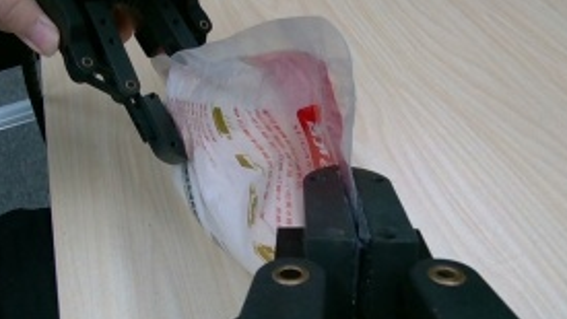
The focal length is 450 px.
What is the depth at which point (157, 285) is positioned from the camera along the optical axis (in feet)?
0.960

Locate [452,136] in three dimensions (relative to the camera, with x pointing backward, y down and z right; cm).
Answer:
(-34.3, -1.8, 13.2)

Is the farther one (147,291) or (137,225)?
(137,225)

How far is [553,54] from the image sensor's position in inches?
15.27

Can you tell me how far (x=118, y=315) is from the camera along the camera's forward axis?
28.2 cm

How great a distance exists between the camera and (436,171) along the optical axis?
1.062 ft

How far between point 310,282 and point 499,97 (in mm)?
350

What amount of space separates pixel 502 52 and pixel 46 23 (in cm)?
35.6

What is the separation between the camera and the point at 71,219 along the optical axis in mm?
332

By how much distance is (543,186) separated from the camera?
0.307 m

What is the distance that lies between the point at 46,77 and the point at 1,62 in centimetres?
97.0

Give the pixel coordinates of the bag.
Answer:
(250, 124)

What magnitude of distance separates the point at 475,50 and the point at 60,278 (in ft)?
1.252

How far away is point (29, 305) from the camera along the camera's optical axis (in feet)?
1.207

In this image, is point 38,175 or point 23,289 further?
point 38,175

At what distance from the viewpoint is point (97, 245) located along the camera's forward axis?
31.6cm

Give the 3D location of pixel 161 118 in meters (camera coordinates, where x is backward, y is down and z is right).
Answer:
(-0.236, -0.021, -0.062)

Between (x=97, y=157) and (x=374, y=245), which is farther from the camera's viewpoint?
(x=97, y=157)
